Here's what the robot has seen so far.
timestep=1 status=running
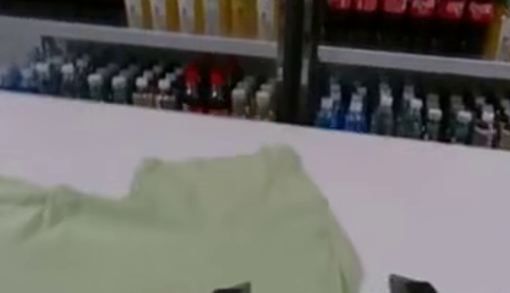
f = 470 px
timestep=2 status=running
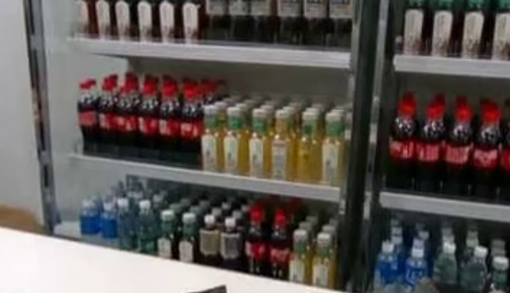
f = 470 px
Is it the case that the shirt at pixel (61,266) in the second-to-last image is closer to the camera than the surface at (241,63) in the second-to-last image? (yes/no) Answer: Yes
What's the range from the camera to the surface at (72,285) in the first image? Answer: Looks like 35.4 cm.
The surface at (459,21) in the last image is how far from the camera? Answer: That's 116.9 cm.
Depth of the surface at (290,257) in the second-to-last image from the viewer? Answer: Approximately 37.4 cm.
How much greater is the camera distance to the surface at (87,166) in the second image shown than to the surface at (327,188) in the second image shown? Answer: Roughly 26.7 cm farther from the camera.
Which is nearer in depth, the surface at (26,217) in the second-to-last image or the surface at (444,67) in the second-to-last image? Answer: Pretty sure it's the surface at (26,217) in the second-to-last image.
